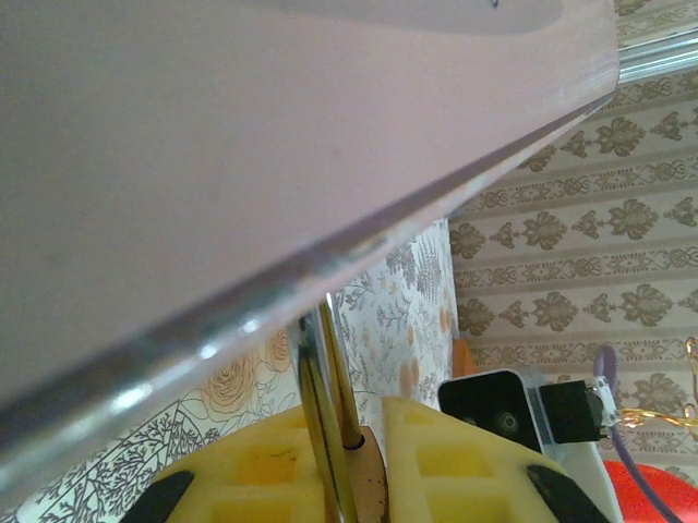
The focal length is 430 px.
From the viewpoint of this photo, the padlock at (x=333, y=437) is 0.061 m away.
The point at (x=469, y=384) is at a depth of 0.182 m.
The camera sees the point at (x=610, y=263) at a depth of 0.698 m.
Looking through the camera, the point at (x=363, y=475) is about 0.069 m away.
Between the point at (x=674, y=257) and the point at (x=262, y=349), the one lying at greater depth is the point at (x=674, y=257).
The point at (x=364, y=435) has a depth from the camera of 0.073 m.
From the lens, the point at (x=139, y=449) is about 0.133 m away.
